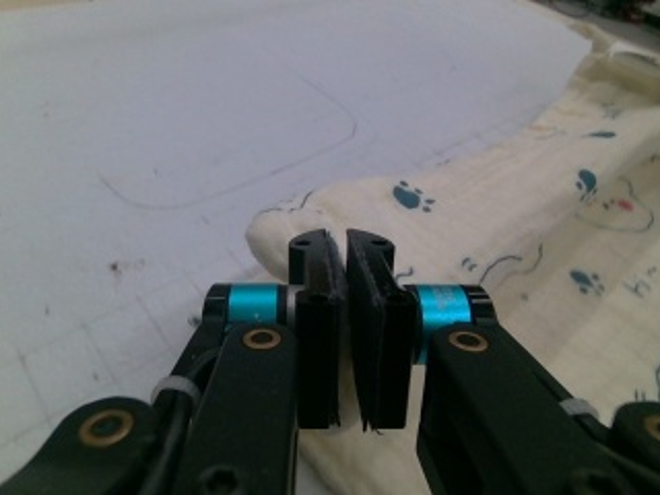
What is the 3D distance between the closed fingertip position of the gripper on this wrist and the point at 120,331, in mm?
81

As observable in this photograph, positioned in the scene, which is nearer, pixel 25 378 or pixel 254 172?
pixel 25 378

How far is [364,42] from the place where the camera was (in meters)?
0.352

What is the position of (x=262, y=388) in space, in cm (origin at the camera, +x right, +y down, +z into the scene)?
(-0.9, 1.9, 6.0)

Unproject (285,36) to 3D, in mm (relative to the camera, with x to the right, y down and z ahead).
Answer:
(-34, -159, 332)

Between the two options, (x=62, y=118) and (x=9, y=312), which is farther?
(x=62, y=118)

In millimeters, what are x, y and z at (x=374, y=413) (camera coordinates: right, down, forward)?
(8, 30, 82)

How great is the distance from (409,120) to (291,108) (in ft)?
0.241

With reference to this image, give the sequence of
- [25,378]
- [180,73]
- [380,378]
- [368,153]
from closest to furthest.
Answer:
[380,378], [25,378], [368,153], [180,73]

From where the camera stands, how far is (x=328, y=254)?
98mm

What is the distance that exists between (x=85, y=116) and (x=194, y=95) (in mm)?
61

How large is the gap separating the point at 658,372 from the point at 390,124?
17.6 cm

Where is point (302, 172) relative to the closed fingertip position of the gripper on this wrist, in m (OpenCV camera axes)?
(-0.015, -0.044, 0.110)

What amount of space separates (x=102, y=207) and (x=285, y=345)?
0.146 metres

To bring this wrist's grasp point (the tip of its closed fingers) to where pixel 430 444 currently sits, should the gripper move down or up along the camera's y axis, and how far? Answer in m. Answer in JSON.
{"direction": "down", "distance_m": 0.026}

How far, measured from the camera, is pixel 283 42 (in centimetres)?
32.4

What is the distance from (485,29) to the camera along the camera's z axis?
430 millimetres

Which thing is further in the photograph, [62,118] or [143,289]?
[62,118]

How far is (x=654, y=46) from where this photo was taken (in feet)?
8.400

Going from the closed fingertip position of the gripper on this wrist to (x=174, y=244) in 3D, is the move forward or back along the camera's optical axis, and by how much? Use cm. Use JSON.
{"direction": "forward", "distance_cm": 6.2}

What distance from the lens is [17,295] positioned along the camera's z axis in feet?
0.475

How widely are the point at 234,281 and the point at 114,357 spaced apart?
5.0 centimetres

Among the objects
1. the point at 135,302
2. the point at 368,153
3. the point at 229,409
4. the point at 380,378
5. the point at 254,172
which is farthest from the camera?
the point at 368,153

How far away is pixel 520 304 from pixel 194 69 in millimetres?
227

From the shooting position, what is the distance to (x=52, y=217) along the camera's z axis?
17.1cm

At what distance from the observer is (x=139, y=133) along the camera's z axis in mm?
219

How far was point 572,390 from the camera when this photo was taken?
0.168 meters
